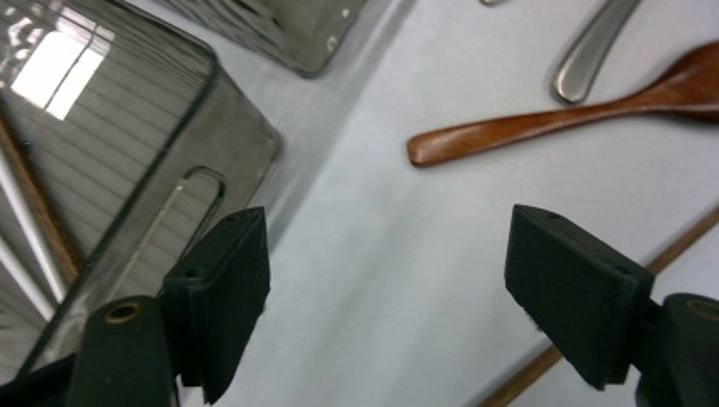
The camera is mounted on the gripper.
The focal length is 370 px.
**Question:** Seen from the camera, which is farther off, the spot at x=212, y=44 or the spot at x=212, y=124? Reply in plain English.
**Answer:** Between the spot at x=212, y=44 and the spot at x=212, y=124, the greater distance from the camera belongs to the spot at x=212, y=44.

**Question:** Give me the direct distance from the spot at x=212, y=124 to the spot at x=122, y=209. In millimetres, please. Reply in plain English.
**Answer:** Going straight from the spot at x=212, y=124 to the spot at x=122, y=209 covers 39 millimeters.

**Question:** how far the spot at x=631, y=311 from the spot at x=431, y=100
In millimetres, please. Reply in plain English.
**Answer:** The segment joining the spot at x=631, y=311 and the spot at x=431, y=100 has a length of 141 millimeters.

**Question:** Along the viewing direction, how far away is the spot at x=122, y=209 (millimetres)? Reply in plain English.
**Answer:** The camera is separated from the spot at x=122, y=209 by 111 millimeters.

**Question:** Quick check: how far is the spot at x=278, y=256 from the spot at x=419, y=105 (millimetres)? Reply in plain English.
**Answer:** The actual distance between the spot at x=278, y=256 and the spot at x=419, y=105 is close to 103 millimeters.

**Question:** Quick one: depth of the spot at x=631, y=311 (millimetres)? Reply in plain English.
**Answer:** In camera coordinates, the spot at x=631, y=311 has a depth of 65 millimeters.

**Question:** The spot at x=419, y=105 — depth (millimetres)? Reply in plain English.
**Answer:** The distance from the camera to the spot at x=419, y=105 is 186 millimeters.

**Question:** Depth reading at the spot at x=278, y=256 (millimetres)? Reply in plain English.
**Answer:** The distance between the lens and the spot at x=278, y=256 is 182 millimeters.

